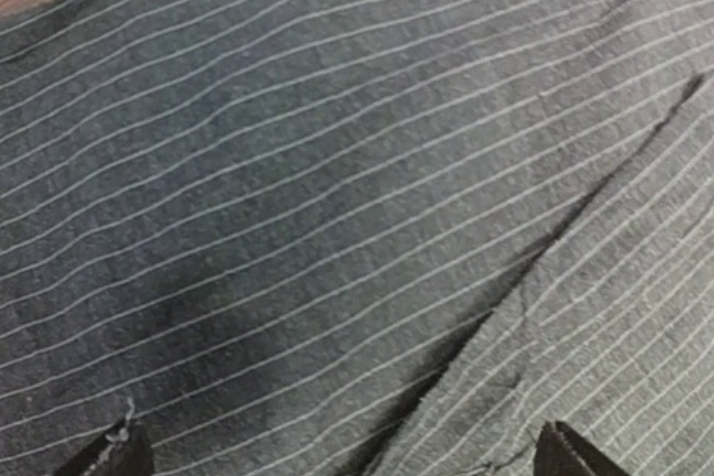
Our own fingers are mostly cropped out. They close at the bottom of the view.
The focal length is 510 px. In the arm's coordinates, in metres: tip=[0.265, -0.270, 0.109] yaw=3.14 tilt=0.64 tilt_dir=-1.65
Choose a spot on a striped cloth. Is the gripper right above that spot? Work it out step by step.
Striped cloth: pixel (341, 158)
Where the gripper would land: (328, 384)
Offset right in the picture ≈ 0.005 m
Offset up in the picture ≈ 0.085 m
Picture right, in the arm's axes = (cos(yaw), sin(yaw)) = (cos(3.14), sin(3.14)) = (-1.000, 0.002)
Picture up, in the arm's axes = (-sin(yaw), cos(yaw)) = (-0.002, -1.000)
Move = offset right × picture right + offset up × picture up = 0.005 × (-1.000, 0.002) + 0.085 × (-0.002, -1.000) = (-0.005, -0.085) m
Target = tip + move = (0.265, -0.270) + (-0.005, -0.085) = (0.260, -0.355) m
Length of the move = √((-0.005)² + (-0.085)²) = 0.085 m
Lined up (within 0.02 m)? 0.085 ≥ 0.02, so no
